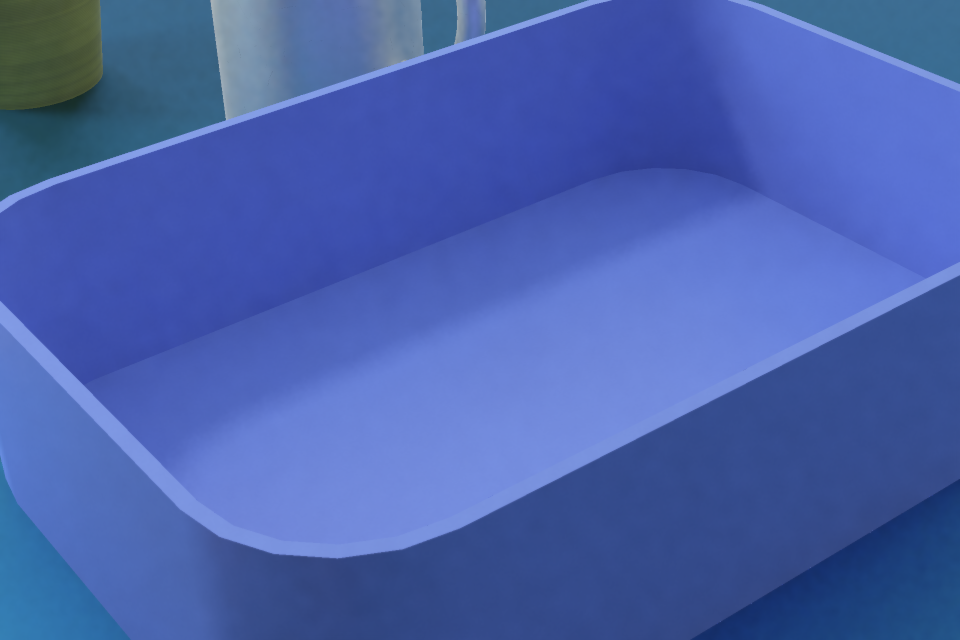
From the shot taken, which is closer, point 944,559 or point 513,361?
point 944,559

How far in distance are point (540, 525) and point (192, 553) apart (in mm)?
71

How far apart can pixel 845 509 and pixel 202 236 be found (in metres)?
0.203

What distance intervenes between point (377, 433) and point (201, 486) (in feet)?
0.167

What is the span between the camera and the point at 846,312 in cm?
50.9

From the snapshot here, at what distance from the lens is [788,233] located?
1.806 feet

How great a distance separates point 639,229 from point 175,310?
157 millimetres

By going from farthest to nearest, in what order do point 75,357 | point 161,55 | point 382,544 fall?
point 161,55 → point 75,357 → point 382,544

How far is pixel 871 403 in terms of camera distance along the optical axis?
0.402 m

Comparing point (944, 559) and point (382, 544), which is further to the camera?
point (944, 559)

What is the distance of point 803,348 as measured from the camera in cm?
37.8

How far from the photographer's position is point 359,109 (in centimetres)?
51.1

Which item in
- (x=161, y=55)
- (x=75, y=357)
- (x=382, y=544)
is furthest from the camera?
(x=161, y=55)

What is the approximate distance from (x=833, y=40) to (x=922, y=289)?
0.147m

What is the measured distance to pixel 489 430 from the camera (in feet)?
1.526

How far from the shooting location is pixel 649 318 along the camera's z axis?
1.674ft

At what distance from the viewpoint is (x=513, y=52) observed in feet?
1.768

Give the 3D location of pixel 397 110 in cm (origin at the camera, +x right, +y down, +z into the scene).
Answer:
(-2.6, -6.5, 52.0)

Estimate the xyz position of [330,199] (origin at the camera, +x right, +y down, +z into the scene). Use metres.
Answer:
(-0.046, -0.037, 0.519)

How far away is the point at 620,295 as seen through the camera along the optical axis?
522mm

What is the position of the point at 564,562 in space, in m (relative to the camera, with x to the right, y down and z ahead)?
(0.018, 0.051, 0.355)

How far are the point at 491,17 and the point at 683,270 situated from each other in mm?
227
